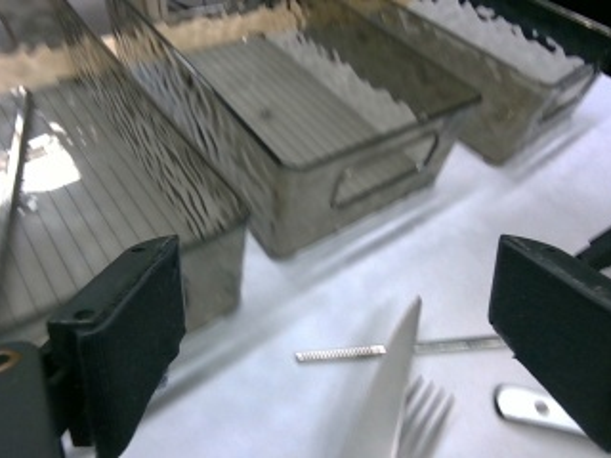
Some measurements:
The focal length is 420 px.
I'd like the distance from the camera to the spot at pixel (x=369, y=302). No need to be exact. Approximately 242 millimeters.
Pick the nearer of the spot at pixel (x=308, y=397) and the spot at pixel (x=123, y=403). That would be the spot at pixel (x=123, y=403).
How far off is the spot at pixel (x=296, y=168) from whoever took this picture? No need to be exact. About 195 millimeters.
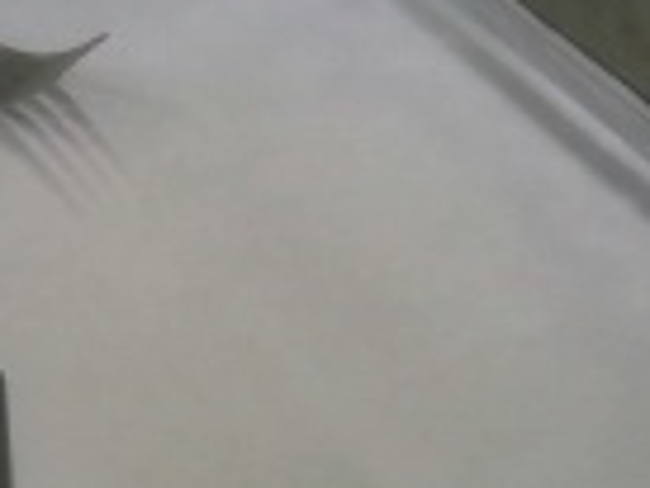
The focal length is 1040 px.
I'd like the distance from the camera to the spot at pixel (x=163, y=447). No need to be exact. Approximately 198 millimeters.
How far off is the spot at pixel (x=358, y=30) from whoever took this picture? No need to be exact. About 277 millimeters.
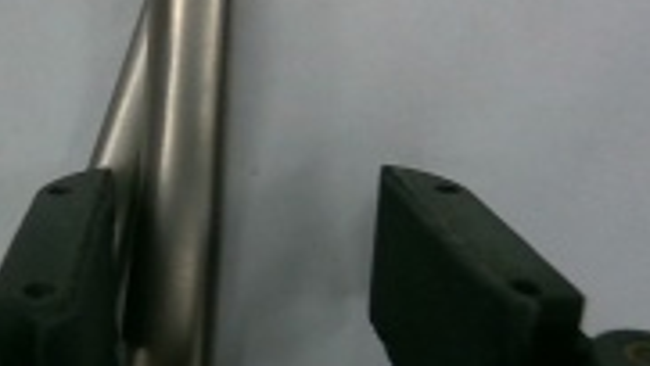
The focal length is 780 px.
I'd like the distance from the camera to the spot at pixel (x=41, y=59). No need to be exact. Approximately 107 millimeters.
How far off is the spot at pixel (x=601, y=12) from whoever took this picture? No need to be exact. About 122 millimeters.
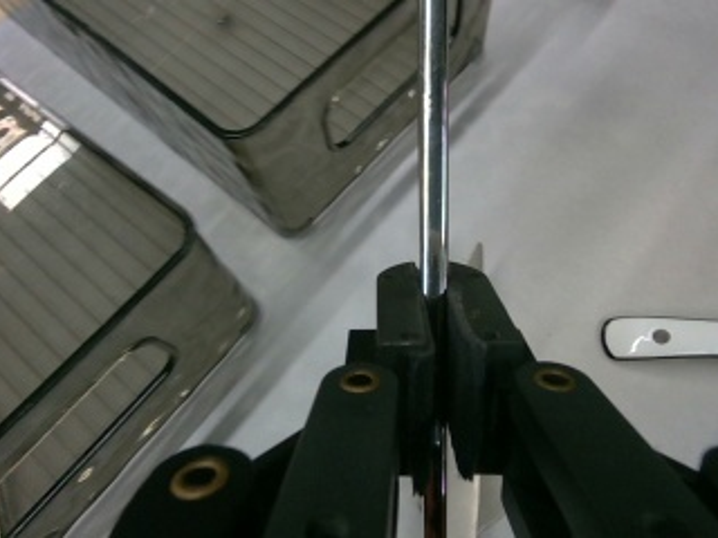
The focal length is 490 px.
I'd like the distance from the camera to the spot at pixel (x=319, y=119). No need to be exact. Approximately 178 millimeters.
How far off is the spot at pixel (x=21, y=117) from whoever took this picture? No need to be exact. About 267 millimeters.
